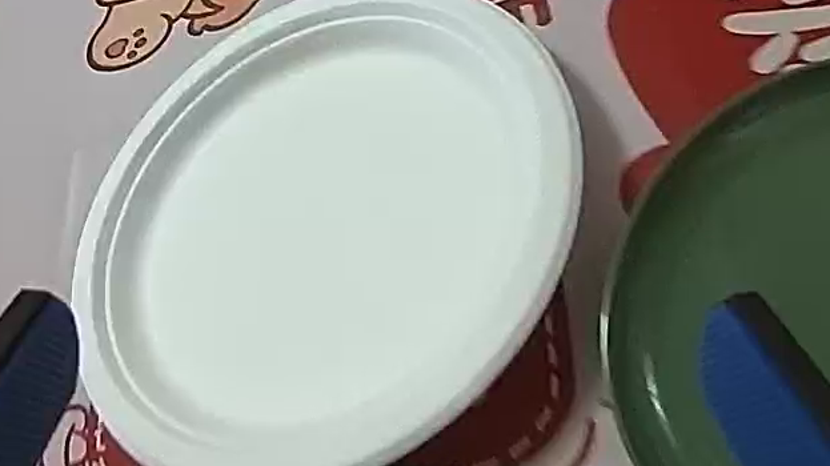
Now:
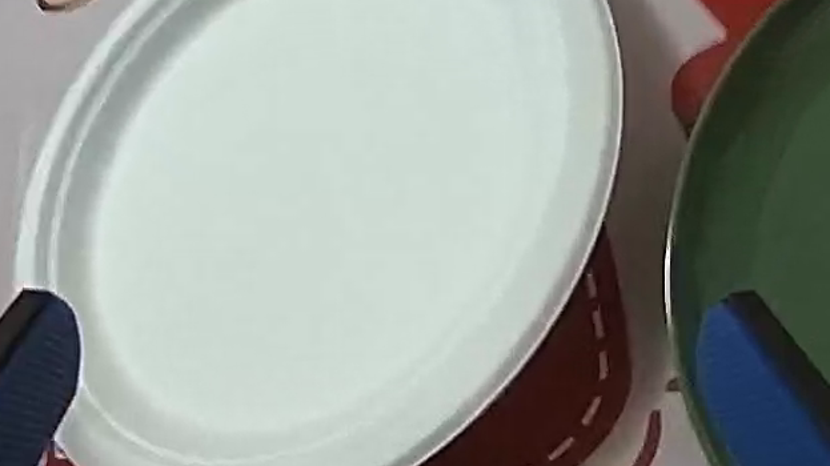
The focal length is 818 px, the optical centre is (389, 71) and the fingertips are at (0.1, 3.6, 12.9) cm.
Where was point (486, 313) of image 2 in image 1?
[467, 339]
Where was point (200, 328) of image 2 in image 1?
[231, 345]
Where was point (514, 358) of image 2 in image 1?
[486, 375]
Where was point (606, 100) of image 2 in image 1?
[567, 187]
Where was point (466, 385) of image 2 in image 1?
[450, 389]
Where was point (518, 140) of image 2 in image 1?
[498, 213]
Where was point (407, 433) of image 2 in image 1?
[403, 424]
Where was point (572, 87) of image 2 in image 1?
[542, 175]
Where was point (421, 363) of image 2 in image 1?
[413, 377]
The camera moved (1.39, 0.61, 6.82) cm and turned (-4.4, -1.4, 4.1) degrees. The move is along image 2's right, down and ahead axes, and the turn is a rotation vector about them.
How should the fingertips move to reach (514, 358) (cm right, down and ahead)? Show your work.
In image 1: (486, 375)
Lens distortion: large, but it has little effect on this depth
Without the rotation = (486, 375) rotated by (4.4, 1.4, -4.1) degrees = (523, 298)
Disparity in y = 298 - 358 = -60 px
Pixels from centre = 298 - 71 = 227 px
Depth = (focal length · move down - pixels from centre · move ahead) / disparity = (818 · 0.61 - 227 · 6.82) / (-60) = (498.98 - 1548.14) / (-60) = -1049.16 / (-60) = 17.5 cm
Right of the camera ≈ 2.8 cm
Down from the camera ≈ 6.5 cm
From the fingertips = (right, down, depth) - fingertips = (2.8, 6.5, 17.5) - (0.1, 3.6, 12.9) = (2.7, 2.9, 4.6) cm
Between the fingers? no
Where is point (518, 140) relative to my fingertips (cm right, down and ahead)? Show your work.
In image 1: (498, 213)
Lens distortion: small
Without the rotation = (498, 213) rotated by (4.4, 1.4, -4.1) degrees = (525, 141)
Disparity in x = 525 - 518 = 7 px, too small to triangulate
Depth by eye ≈ 22.7 cm
Right of the camera = (x - centre x) · depth / focal length = (518 - 389) · 22.7 / 818 = 3.6 cm
Down from the camera = (y - centre y) · depth / focal length = (140 - 71) · 22.7 / 818 = 1.9 cm
From the fingertips = (right, down, depth) - fingertips = (3.6, 1.9, 22.7) - (0.1, 3.6, 12.9) = (3.5, -1.7, 9.8) cm
Between the fingers? no
